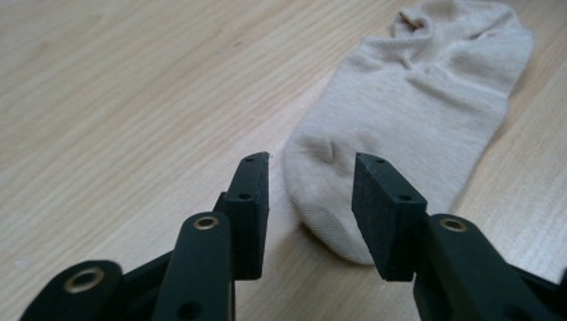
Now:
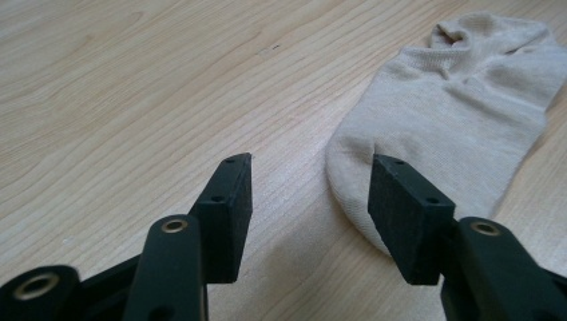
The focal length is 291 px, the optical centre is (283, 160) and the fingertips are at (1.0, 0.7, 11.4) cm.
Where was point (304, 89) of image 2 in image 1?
[265, 88]
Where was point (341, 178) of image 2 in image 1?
[298, 180]
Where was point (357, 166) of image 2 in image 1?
[316, 166]
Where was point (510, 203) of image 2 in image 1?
[471, 196]
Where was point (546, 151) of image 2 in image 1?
[509, 139]
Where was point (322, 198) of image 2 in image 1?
[280, 202]
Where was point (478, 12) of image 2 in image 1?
out of view
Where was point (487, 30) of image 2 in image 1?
[450, 15]
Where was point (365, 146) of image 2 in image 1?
[322, 145]
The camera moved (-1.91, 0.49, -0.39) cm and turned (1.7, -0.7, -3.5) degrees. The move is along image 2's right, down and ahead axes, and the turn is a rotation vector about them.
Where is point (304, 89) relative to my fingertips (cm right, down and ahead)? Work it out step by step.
In image 1: (265, 88)
Lens distortion: small
Without the rotation = (265, 88) rotated by (-1.7, 0.7, 3.5) degrees = (273, 96)
Parallax in x = 273 - 304 = -31 px
Pixels from centre = 273 - 283 = -10 px
Depth = (focal length × move right - pixels from centre × move ahead) / parallax = (291 × (-1.91) - (-10) × (-0.39)) / (-31) = (-555.81 - 3.9) / (-31) = -559.71 / (-31) = 18.1 cm
Right of the camera = (x - centre x) × depth / focal length = (304 - 283) × 18.1 / 291 = 1.3 cm
Down from the camera = (y - centre y) × depth / focal length = (89 - 160) × 18.1 / 291 = -4.4 cm
From the fingertips = (right, down, depth) - fingertips = (1.3, -4.4, 18.1) - (1.0, 0.7, 11.4) = (0.3, -5.1, 6.7) cm
Between the fingers? no
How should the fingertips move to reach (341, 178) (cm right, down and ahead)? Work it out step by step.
In image 1: (298, 180)
Lens distortion: small
Without the rotation = (298, 180) rotated by (-1.7, 0.7, 3.5) degrees = (300, 190)
Parallax in x = 300 - 341 = -41 px
Pixels from centre = 300 - 283 = 17 px
Depth = (focal length × move right - pixels from centre × move ahead) / parallax = (291 × (-1.91) - 17 × (-0.39)) / (-41) = (-555.81 - (-6.63)) / (-41) = -549.18 / (-41) = 13.4 cm
Right of the camera = (x - centre x) × depth / focal length = (341 - 283) × 13.4 / 291 = 2.7 cm
Down from the camera = (y - centre y) × depth / focal length = (178 - 160) × 13.4 / 291 = 0.8 cm
From the fingertips = (right, down, depth) - fingertips = (2.7, 0.8, 13.4) - (1.0, 0.7, 11.4) = (1.7, 0.1, 2.0) cm
Between the fingers? no
